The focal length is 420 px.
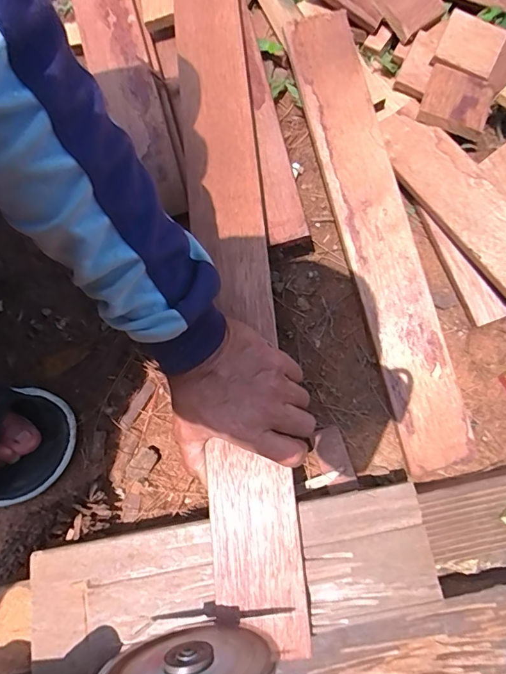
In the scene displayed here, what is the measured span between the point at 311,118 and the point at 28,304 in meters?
0.340

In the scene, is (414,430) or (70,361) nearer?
(414,430)

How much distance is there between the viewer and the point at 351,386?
411mm

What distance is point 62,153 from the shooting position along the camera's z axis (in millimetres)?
200

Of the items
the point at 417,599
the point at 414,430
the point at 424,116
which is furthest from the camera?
the point at 424,116

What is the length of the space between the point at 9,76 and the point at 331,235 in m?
0.329

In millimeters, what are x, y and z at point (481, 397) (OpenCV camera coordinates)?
(217, 58, 399)

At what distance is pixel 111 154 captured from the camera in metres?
0.222

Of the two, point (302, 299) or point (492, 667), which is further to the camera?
point (302, 299)

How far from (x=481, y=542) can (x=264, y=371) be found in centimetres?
22.4

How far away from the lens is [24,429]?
394 mm

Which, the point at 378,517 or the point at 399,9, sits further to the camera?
the point at 399,9

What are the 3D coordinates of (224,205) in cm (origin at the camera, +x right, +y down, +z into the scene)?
(-2.5, -11.8, 38.5)

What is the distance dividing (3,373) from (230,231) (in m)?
0.266

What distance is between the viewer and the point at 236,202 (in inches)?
15.19

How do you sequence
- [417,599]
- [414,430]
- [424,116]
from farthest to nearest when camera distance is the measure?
[424,116]
[414,430]
[417,599]

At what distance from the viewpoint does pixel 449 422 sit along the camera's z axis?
382 millimetres

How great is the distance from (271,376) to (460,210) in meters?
0.254

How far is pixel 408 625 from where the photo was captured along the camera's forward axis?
317 mm

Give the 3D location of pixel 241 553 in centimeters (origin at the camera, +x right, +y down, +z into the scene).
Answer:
(-0.9, 16.2, 31.1)

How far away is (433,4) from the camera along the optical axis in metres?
0.467

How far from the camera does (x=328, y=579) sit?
1.030 ft

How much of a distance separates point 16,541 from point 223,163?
0.383 meters
